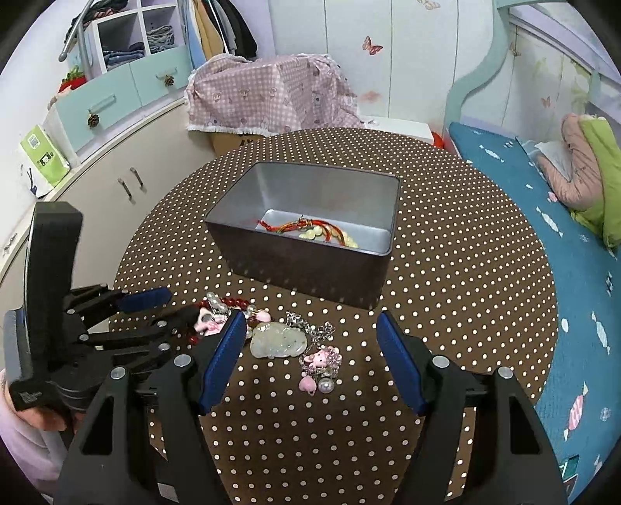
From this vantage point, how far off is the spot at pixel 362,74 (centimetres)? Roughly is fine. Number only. 118
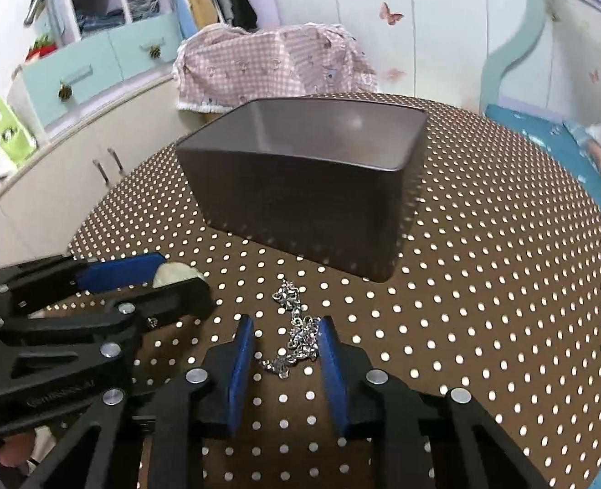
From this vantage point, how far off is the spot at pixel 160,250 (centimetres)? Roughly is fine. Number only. 20
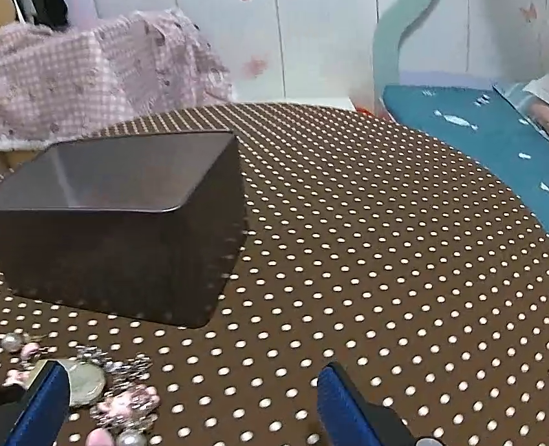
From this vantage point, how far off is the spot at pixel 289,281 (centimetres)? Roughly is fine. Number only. 22
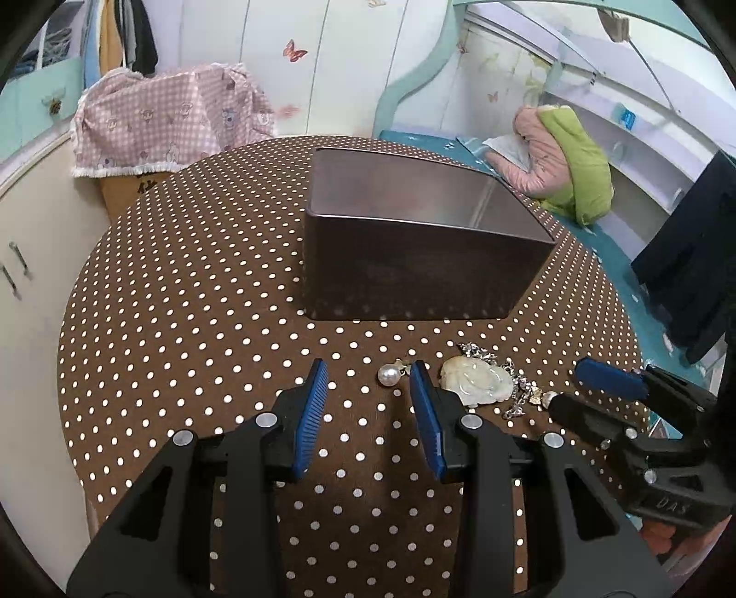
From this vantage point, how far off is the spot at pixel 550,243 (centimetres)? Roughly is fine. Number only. 14
